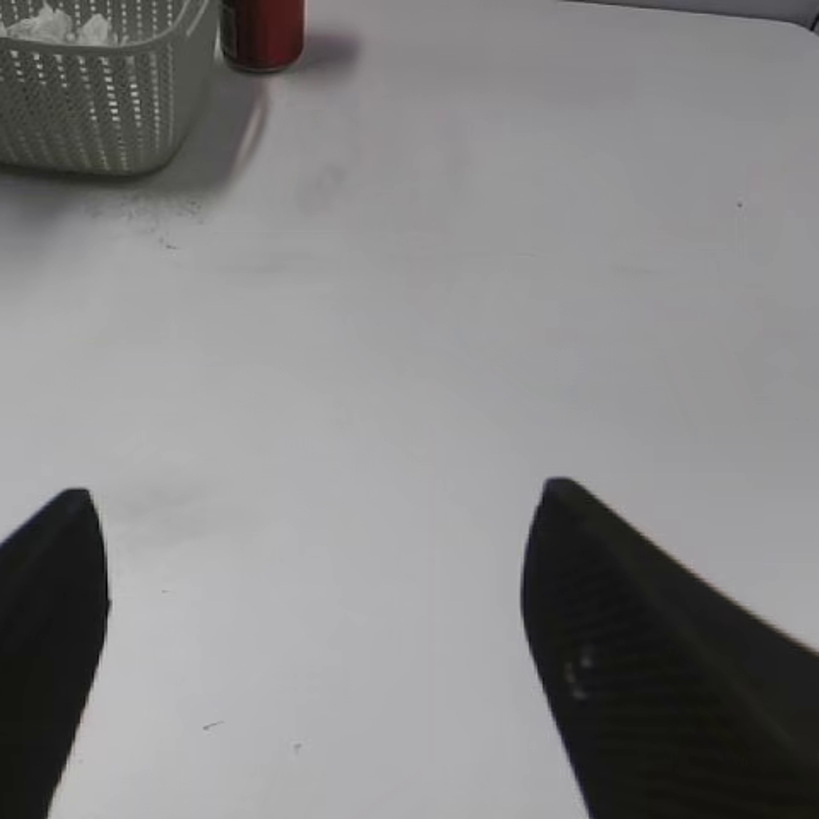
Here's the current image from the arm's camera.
Q1. Locate the basket and estimate the distance from the camera (millimeters).
A1. (36,96), 410 millimetres

